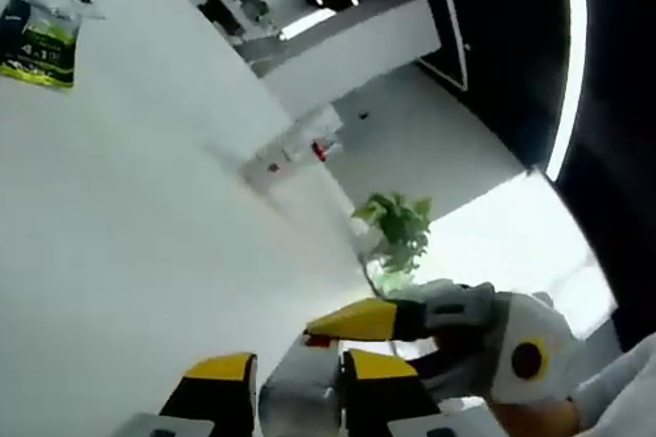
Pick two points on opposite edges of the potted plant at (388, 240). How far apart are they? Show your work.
Physical size ≈ 37.7 cm
Edge pixels: (384, 273), (394, 193)
Apparent size = √((394 - 384)² + (273 - 193)²) = 81 px
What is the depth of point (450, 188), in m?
2.576
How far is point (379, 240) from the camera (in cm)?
112.5
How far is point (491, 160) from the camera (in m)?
2.465
